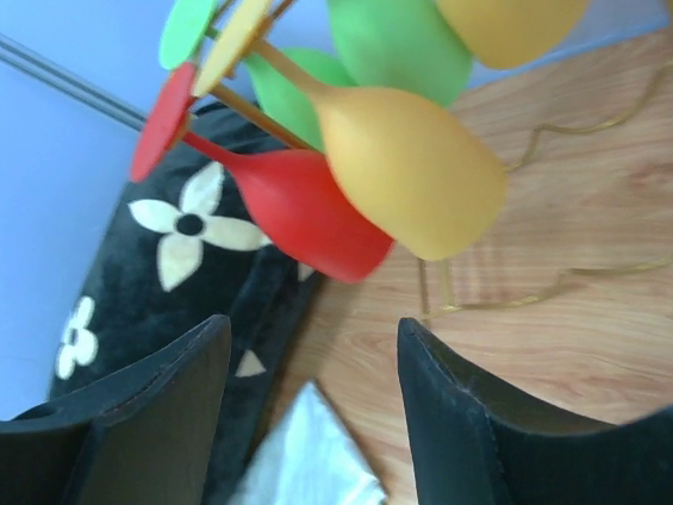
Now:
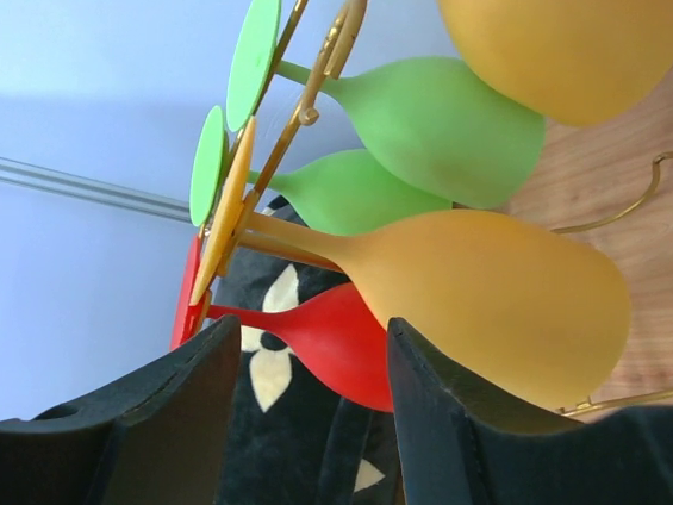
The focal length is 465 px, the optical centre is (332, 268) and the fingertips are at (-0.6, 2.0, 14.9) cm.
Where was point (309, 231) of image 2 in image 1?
[298, 70]
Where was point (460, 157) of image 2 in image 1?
[409, 68]
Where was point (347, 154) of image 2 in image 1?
[311, 53]
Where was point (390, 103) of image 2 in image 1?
[365, 7]
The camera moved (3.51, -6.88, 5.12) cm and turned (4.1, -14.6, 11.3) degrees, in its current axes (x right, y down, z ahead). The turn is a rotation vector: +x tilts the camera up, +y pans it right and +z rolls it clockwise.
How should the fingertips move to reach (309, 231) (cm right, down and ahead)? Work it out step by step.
Match in image 1: (298, 70)
Lens distortion: small
Corrected for the turn = (298, 70) rotated by (-4.1, 14.6, -11.3) degrees = (382, 106)
Shift in y = 106 - 231 = -125 px
Pixels from centre = 106 - 268 = -162 px
Depth = (focal length * move down - pixels from centre * move ahead) / shift = (465 * (-6.88) - (-162) * 5.12) / (-125) = (-3199.2 - (-829.44)) / (-125) = -2369.76 / (-125) = 19.0 cm
Right of the camera = (x - centre x) * depth / focal length = (309 - 332) * 19.0 / 465 = -0.9 cm
Down from the camera = (y - centre y) * depth / focal length = (231 - 268) * 19.0 / 465 = -1.5 cm
Offset = (right, down, depth) - fingertips = (-0.9, -1.5, 19.0) - (-0.6, 2.0, 14.9) = (-0.3, -3.5, 4.1) cm
Between the fingers? no
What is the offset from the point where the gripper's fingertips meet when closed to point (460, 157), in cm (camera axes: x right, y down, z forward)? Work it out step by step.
Match in image 1: (409, 68)
Lens distortion: small
Corrected for the turn = (409, 68) rotated by (-4.1, 14.6, -11.3) degrees = (493, 71)
Shift in y = 71 - 157 = -86 px
Pixels from centre = 71 - 268 = -197 px
Depth = (focal length * move down - pixels from centre * move ahead) / shift = (465 * (-6.88) - (-197) * 5.12) / (-86) = (-3199.2 - (-1008.64)) / (-86) = -2190.56 / (-86) = 25.5 cm
Right of the camera = (x - centre x) * depth / focal length = (460 - 332) * 25.5 / 465 = 7.0 cm
Down from the camera = (y - centre y) * depth / focal length = (157 - 268) * 25.5 / 465 = -6.1 cm
Offset = (right, down, depth) - fingertips = (7.0, -6.1, 25.5) - (-0.6, 2.0, 14.9) = (7.6, -8.1, 10.6) cm
Between the fingers? no
